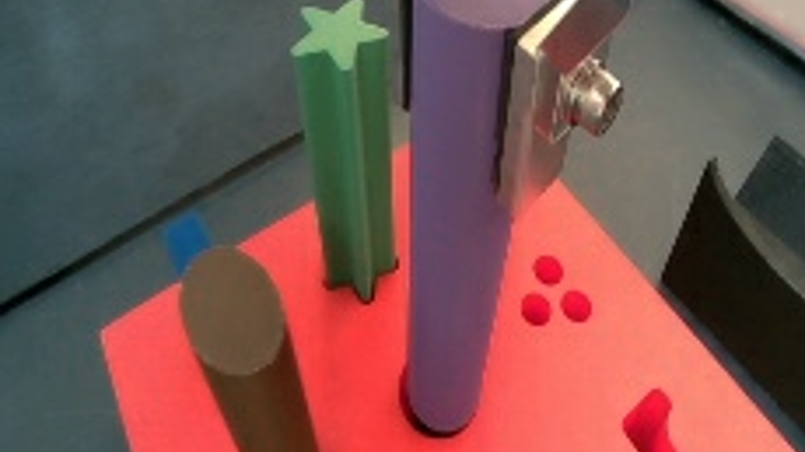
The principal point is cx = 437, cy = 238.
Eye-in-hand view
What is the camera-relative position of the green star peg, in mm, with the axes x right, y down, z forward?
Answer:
(-35, -29, 210)
